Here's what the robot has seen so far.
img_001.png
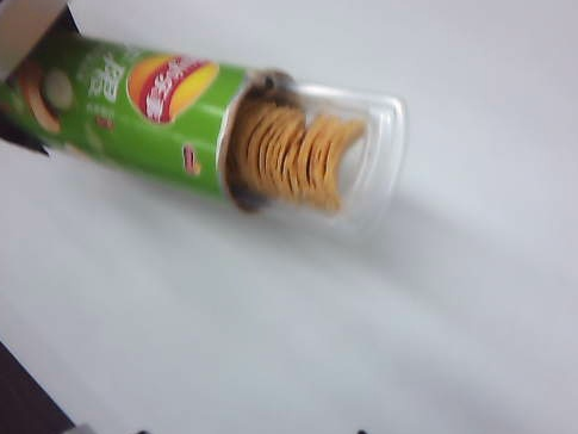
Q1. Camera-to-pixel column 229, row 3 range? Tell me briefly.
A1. Approximately 0.449 m.

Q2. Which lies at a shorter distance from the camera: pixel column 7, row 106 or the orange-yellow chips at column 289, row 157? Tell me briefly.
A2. Going with the orange-yellow chips at column 289, row 157.

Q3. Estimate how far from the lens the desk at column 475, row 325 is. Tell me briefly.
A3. About 0.315 m from the camera.

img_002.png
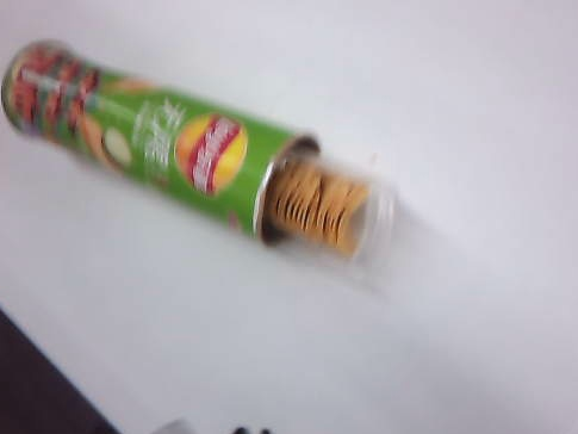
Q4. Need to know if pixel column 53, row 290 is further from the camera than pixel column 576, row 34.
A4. Yes.

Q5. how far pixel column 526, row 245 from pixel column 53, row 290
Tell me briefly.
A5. They're about 0.325 m apart.

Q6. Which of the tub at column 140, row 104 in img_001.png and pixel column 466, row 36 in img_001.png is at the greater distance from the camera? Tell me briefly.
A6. Looks like pixel column 466, row 36 in img_001.png.

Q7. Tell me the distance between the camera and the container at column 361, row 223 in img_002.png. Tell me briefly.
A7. That's 0.299 m.

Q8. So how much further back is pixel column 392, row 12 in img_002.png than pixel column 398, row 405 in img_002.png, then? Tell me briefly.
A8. It's 0.060 m deeper.

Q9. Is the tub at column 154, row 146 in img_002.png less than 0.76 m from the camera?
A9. Yes.

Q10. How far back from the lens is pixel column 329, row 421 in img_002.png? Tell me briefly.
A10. Looks like 0.317 m.

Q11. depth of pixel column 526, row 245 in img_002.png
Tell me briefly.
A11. Close to 0.307 m.

